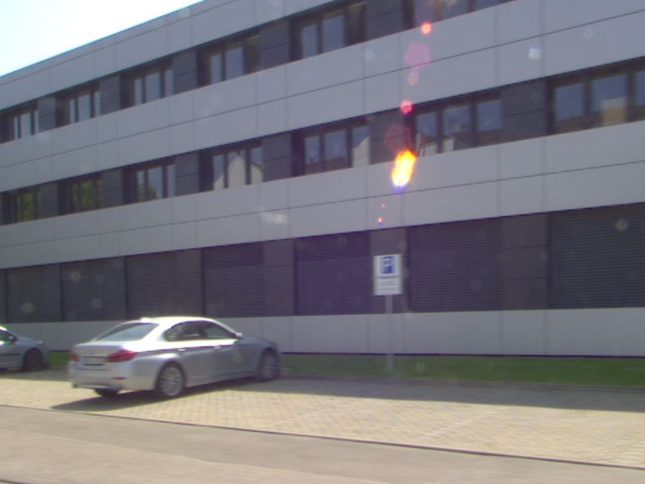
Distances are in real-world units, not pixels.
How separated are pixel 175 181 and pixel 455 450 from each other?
23671mm

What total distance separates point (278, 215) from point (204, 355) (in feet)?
29.8

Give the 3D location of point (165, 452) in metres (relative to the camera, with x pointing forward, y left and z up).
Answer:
(8.96, 1.92, -2.48)

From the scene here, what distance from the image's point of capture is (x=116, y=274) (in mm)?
27645

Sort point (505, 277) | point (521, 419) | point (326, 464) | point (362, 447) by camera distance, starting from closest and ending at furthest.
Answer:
point (326, 464) < point (362, 447) < point (521, 419) < point (505, 277)

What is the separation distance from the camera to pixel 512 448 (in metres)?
8.09

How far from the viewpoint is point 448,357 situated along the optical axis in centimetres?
1915

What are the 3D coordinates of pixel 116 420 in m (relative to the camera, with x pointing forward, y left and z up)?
(11.52, 3.23, -2.70)

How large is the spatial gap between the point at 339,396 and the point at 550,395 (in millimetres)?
3697

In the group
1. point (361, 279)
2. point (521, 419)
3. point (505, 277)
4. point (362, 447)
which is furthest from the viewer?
point (361, 279)

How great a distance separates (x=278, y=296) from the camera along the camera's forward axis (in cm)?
2292

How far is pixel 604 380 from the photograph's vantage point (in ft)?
42.3

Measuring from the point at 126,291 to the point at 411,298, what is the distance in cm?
1191

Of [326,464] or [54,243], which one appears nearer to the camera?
[326,464]

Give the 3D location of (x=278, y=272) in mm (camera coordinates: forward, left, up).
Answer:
(22951, 1330, -932)

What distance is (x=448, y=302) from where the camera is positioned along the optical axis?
768 inches

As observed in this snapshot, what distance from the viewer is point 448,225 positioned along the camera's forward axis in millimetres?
19627

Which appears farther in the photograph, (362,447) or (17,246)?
(17,246)

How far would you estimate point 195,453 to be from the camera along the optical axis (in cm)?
878

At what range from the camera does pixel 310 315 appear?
72.9 ft

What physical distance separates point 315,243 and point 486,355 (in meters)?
6.40

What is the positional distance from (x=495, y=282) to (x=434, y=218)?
2.32m
